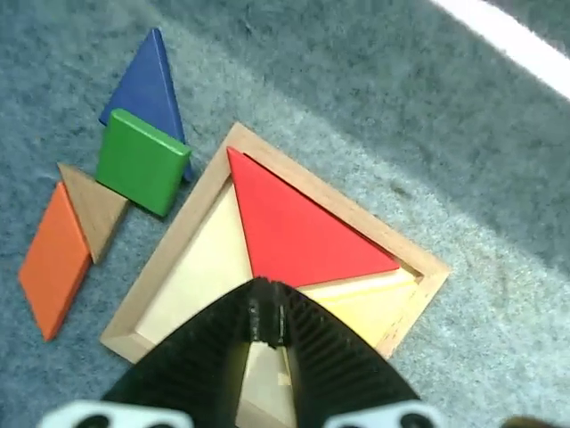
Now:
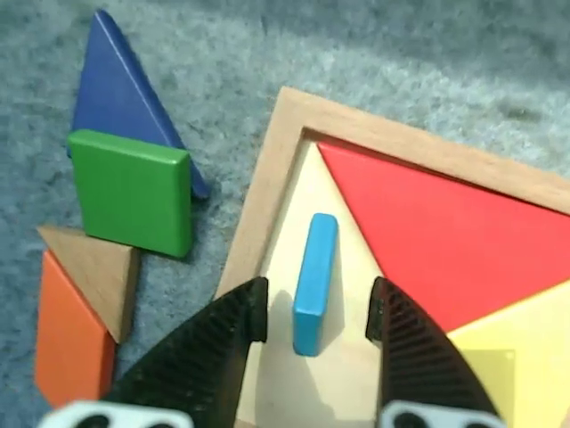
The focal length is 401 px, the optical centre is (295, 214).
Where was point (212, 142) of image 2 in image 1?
[205, 144]
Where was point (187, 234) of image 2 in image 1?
[171, 201]
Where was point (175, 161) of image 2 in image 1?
[181, 153]
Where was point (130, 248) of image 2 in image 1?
[126, 199]
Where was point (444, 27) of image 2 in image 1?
[374, 123]
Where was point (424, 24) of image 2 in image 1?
[363, 117]
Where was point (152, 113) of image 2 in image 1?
[172, 113]
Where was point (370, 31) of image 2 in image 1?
[330, 109]
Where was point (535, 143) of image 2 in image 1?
[405, 212]
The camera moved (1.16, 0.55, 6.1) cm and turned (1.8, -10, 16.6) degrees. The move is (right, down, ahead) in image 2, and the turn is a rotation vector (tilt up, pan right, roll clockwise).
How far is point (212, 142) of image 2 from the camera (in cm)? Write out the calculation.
In image 1: (205, 144)
Lens distortion: small
With the camera's turn undone = (205, 144) rotated by (-1.8, 10, -16.6) degrees = (262, 176)
Shift in x = 262 - 212 = 50 px
Pixels from centre = 262 - 295 = -33 px
Depth = (focal length * move right - pixels from centre * move ahead) / shift = (401 * 1.16 - (-33) * 6.1) / 50 = (465.16 - (-201.3)) / 50 = 666.46 / 50 = 13.3 cm
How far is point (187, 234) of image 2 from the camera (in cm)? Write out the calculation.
In image 1: (171, 201)
Lens distortion: small
With the camera's turn undone = (171, 201) rotated by (-1.8, 10, -16.6) degrees = (247, 239)
Shift in x = 247 - 187 = 60 px
Pixels from centre = 247 - 295 = -48 px
Depth = (focal length * move right - pixels from centre * move ahead) / shift = (401 * 1.16 - (-48) * 6.1) / 60 = (465.16 - (-292.8)) / 60 = 757.96 / 60 = 12.6 cm
